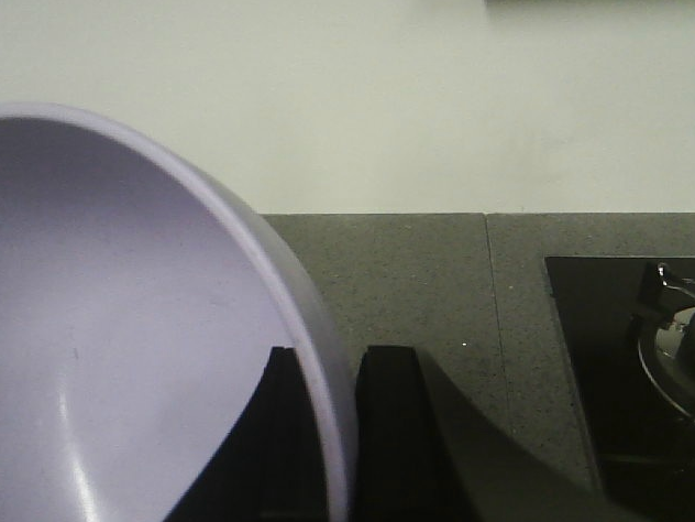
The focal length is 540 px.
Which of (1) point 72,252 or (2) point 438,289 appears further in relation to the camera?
(2) point 438,289

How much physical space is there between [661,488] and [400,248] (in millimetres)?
369

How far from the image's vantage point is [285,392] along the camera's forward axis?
95 millimetres

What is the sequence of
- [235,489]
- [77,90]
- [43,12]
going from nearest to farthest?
[235,489] < [43,12] < [77,90]

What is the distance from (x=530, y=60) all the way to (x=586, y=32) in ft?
0.202

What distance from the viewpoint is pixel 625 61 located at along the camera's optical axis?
1.965 ft

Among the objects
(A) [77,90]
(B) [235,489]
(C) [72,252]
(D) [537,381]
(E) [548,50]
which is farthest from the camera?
(A) [77,90]

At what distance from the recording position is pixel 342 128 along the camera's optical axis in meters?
0.694

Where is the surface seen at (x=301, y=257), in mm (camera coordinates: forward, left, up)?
(688, 57, 5)

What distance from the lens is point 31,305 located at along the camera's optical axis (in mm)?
155

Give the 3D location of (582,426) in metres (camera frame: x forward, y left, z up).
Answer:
(0.459, -0.194, -0.137)

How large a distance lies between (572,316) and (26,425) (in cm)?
50.9

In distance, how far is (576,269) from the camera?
24.17 inches

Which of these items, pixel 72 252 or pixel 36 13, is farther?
pixel 36 13

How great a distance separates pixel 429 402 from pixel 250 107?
2.156ft

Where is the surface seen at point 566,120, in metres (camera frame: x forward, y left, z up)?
(0.647, -0.261, 0.167)

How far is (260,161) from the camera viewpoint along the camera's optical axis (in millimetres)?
740

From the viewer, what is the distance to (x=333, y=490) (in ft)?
0.264

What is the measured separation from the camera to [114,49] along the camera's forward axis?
0.676 meters

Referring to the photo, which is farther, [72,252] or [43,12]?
[43,12]

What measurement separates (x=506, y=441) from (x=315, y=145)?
66.3cm

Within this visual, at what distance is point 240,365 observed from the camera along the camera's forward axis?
0.487 feet

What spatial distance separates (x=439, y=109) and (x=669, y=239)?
31.4cm
